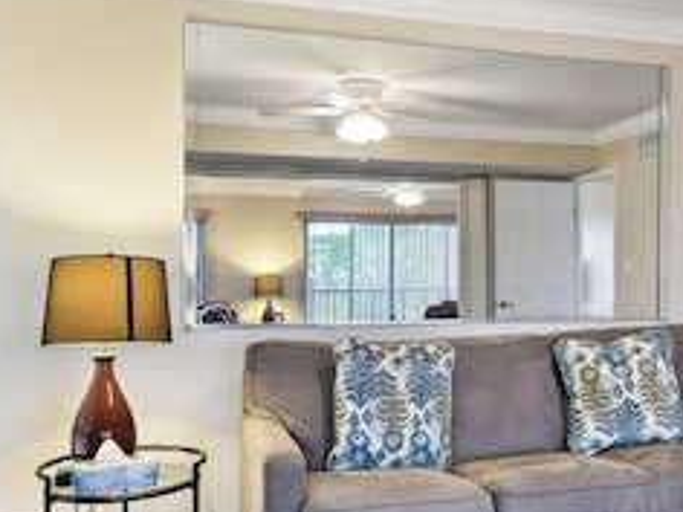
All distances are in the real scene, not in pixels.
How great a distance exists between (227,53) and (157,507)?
175cm

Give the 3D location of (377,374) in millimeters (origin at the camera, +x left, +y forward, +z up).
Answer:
(-136, 3020, -413)

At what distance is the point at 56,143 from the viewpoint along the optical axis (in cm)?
339

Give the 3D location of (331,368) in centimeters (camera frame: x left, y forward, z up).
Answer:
(2, 316, -41)

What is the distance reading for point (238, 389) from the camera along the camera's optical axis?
11.4ft

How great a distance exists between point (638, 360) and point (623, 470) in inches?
25.0

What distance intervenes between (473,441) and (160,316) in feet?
3.82

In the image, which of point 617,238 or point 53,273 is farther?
point 617,238

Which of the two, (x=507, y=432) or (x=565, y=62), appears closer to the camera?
(x=507, y=432)

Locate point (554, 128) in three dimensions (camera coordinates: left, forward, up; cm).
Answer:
(-96, 386, 56)

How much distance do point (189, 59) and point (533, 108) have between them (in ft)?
4.75

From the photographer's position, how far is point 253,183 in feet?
11.7

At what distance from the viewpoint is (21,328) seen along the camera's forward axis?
10.9ft

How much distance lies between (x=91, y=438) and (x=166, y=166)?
3.62 ft

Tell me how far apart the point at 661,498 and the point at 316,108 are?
2.04 m

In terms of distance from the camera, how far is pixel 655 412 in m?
3.09

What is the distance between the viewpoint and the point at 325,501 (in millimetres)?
2470

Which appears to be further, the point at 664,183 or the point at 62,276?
the point at 664,183

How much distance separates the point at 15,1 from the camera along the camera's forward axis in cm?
339

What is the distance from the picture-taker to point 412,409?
298 cm

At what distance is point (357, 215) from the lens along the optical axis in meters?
3.65
